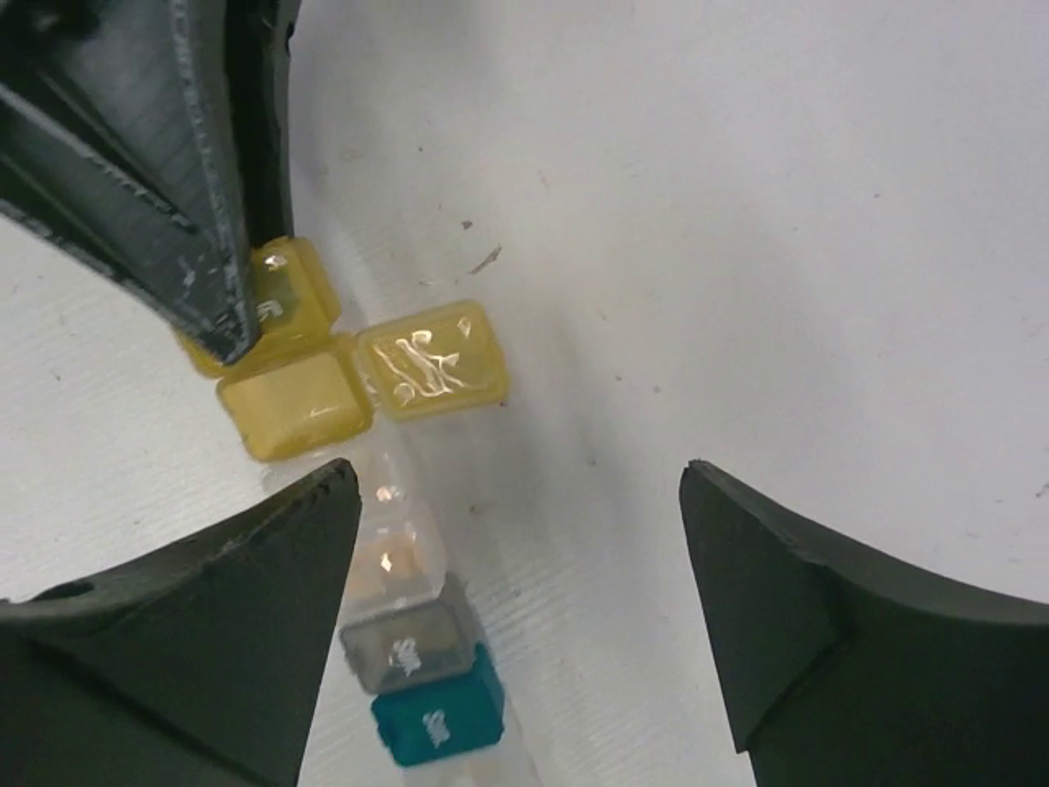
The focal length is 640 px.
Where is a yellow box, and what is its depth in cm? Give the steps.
Location: (297, 405)
Edge pixels: (234, 419), (359, 383)
Span in the image = √((359 − 234)² + (419 − 383)²) = 130 px
Real span ≈ 3.6 cm
Depth = focal length × real span / span in the image = 640 × 3.6 / 130 = 17.7 cm
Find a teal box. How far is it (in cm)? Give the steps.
Location: (449, 717)
Edge pixels: (388, 745), (500, 687)
Span in the image = √((500 − 388)² + (745 − 687)²) = 126 px
Real span ≈ 4.1 cm
Depth = focal length × real span / span in the image = 640 × 4.1 / 126 = 20.8 cm
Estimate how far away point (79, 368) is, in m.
0.233
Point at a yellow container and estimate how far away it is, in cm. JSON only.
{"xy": [297, 302], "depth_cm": 16.9}
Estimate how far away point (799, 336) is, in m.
0.268
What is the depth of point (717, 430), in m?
0.262
